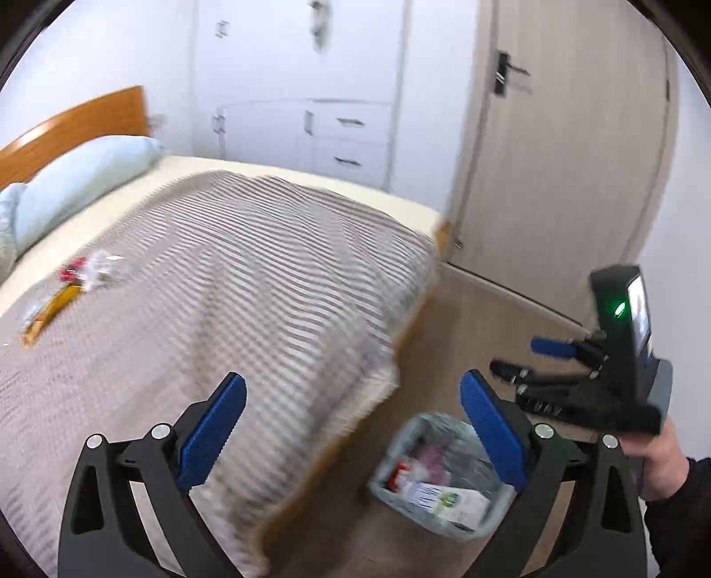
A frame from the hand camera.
What's the depth to the bed @ column 231, row 284? Not visible? Then just say 'can't see it'. -> The scene depth at the bed @ column 231, row 284 is 381 mm.
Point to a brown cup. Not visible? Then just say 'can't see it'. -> can't see it
Between the surface at column 182, row 218 and the surface at column 436, row 309, how far is it? -> distance from the surface at column 436, row 309 to the surface at column 182, row 218 is roughly 921 mm
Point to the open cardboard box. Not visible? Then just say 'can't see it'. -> can't see it
Find the depth of the surface at column 545, row 285. -> The distance from the camera to the surface at column 545, row 285 comes out to 1017 mm.
